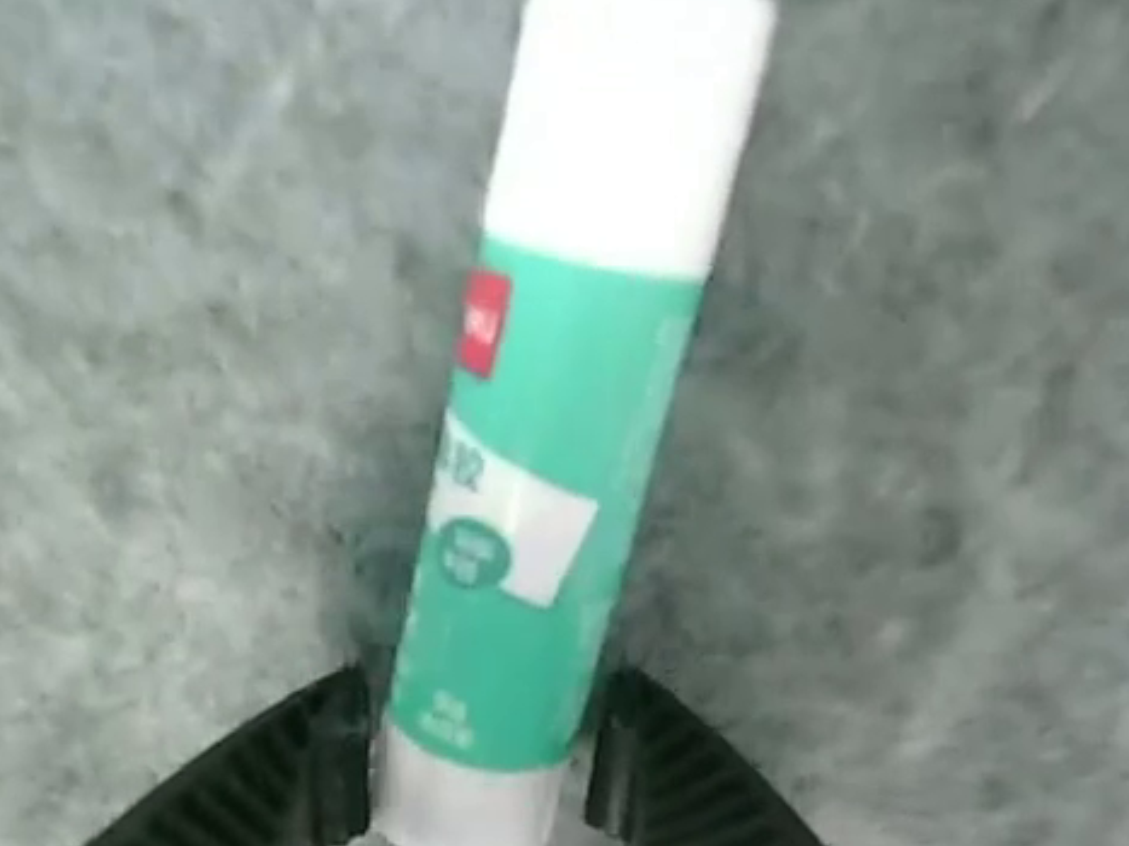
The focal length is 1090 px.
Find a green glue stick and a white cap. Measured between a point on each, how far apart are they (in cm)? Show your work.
Green glue stick: pixel (639, 71), depth ~ 8.9 cm
White cap: pixel (467, 820), depth ~ 11.8 cm
Gap in the image plane ~ 7.0 cm
Depth gap = 11.8 - 8.9 = 2.9 cm
Distance = sqrt(gap in the image plane**2 + depth gap**2) = sqrt(7.0**2 + 2.9**2) = 7.6 cm
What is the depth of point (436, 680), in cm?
11.3
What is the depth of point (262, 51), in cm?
10.8
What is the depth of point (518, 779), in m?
0.116
